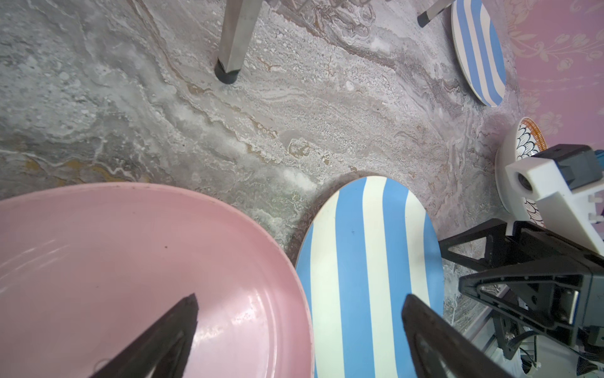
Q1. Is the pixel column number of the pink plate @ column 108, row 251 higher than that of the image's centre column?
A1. No

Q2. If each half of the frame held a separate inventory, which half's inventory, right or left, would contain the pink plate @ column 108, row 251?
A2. Left

